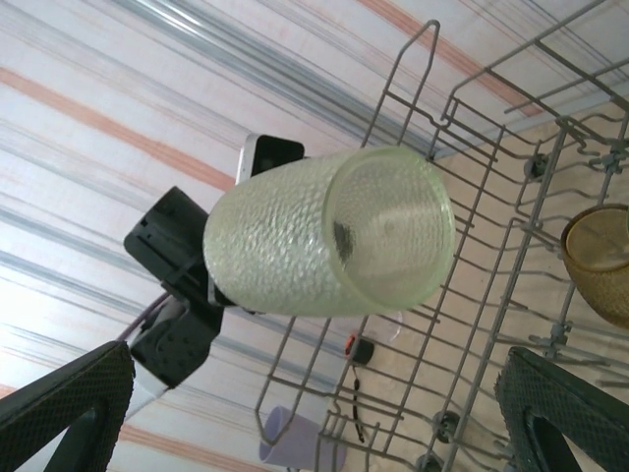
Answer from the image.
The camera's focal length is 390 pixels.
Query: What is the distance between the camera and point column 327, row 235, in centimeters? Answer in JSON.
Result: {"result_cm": 12.0}
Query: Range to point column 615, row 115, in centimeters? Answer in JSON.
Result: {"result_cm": 43.5}
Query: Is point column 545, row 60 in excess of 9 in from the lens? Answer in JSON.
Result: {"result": true}
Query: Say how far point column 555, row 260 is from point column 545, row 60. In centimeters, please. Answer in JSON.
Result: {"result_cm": 26.6}
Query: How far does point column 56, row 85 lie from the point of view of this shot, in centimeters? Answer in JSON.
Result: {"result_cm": 71.3}
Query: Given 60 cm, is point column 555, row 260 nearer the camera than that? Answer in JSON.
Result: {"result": true}
